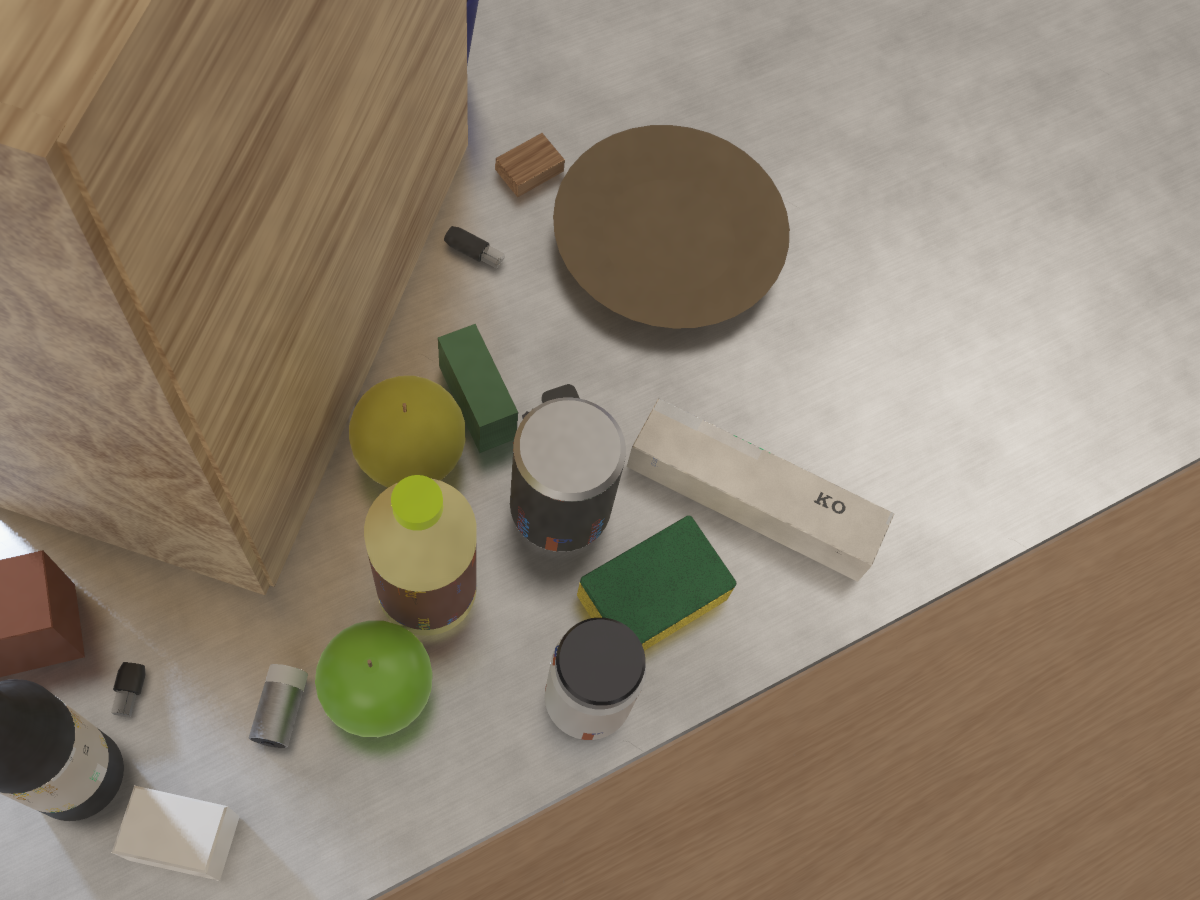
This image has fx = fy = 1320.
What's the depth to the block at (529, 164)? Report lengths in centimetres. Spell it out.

One hundred six centimetres.

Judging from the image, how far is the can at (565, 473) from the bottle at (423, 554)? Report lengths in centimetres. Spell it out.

Eleven centimetres.

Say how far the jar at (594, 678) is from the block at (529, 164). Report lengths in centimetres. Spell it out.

Forty-five centimetres.

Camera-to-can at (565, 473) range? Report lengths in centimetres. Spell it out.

Eighty-six centimetres.

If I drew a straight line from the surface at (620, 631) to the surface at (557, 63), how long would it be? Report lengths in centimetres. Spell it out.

Fifty-three centimetres.

